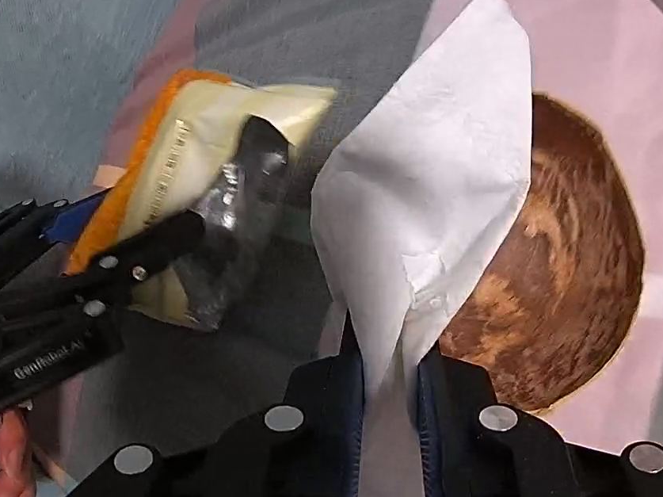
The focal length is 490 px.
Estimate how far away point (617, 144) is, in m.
0.176
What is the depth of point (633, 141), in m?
0.174
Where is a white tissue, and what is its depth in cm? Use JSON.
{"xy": [420, 196], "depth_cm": 11.4}
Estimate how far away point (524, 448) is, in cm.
6.7
